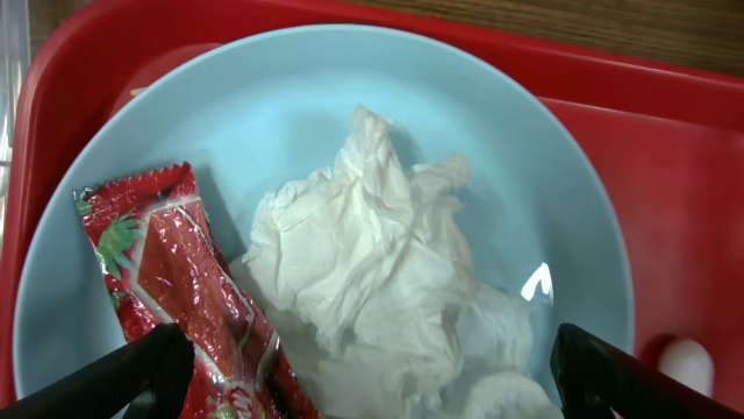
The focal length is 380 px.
Operator: Which way should the camera turn, left or right, for the light blue plate at [524, 151] to leave the frame before whatever is at the centre of the current view does?
Robot: left
Operator: To move the red shiny wrapper at [174, 290] to the centre of the picture, should it be slid right or left?
Robot: right
